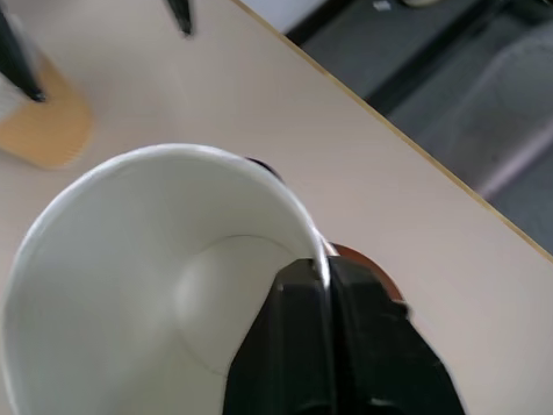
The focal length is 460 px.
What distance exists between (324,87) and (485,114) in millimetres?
173

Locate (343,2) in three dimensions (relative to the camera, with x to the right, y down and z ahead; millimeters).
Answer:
(154, -473, 1087)

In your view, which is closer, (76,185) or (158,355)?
(76,185)

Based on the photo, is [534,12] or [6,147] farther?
[534,12]

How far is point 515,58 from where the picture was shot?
14.54 inches

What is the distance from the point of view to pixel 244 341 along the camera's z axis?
68 millimetres

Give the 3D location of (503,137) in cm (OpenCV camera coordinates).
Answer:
(19.1, -5.9, 39.0)

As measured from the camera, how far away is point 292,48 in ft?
1.01

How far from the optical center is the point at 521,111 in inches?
14.76

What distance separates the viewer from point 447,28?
102.2 cm

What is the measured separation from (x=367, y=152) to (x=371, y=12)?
0.93 metres

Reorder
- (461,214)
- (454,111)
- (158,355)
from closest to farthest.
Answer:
(158,355)
(461,214)
(454,111)

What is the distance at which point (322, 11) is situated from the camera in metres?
1.07

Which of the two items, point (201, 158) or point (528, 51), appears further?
point (528, 51)

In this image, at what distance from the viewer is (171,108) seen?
0.31 meters

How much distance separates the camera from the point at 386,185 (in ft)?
0.85

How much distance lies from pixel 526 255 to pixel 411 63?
0.88 metres

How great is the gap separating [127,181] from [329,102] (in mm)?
204

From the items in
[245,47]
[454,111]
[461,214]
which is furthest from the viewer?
[454,111]

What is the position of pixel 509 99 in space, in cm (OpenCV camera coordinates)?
(18.8, -8.7, 37.5)

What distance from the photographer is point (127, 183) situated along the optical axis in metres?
0.10

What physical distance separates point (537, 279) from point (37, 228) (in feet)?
0.73
